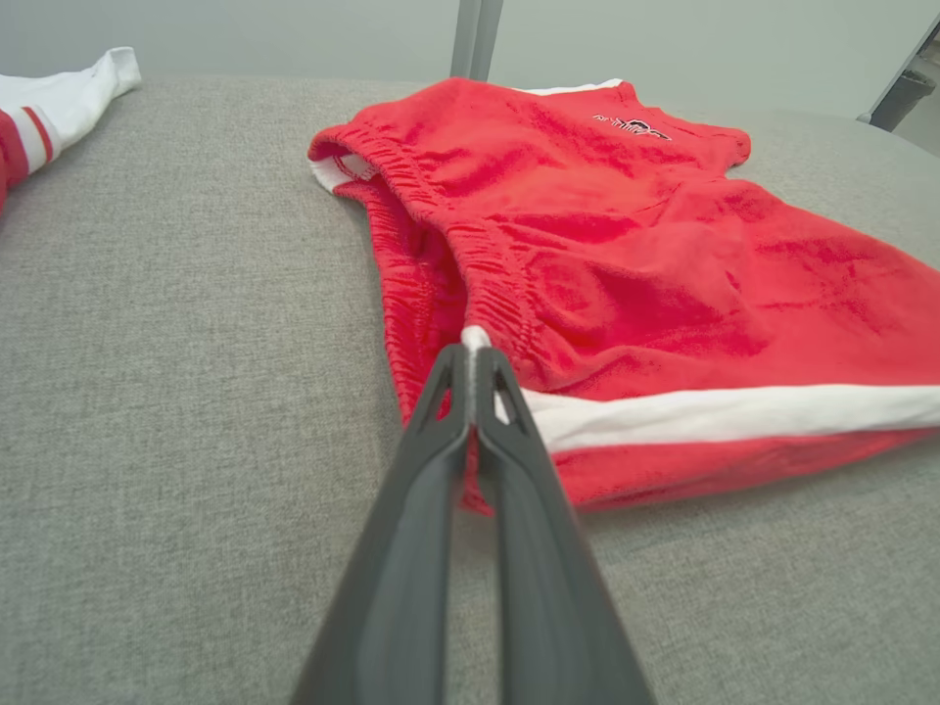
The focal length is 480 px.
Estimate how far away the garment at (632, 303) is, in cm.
19.8
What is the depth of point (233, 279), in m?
0.18
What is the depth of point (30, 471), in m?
0.13
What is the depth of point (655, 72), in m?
0.75
